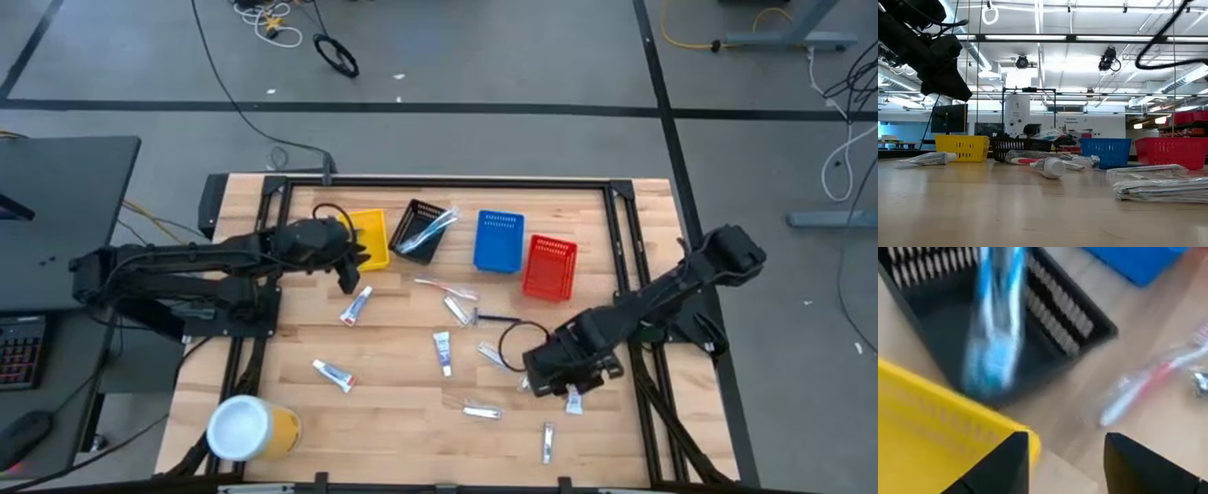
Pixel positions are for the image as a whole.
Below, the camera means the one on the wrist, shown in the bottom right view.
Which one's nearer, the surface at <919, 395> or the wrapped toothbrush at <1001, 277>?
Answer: the surface at <919, 395>
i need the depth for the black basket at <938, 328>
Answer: 29.1 centimeters
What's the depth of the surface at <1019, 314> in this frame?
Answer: 26.4 centimeters
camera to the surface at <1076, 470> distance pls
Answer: 25.1 centimeters
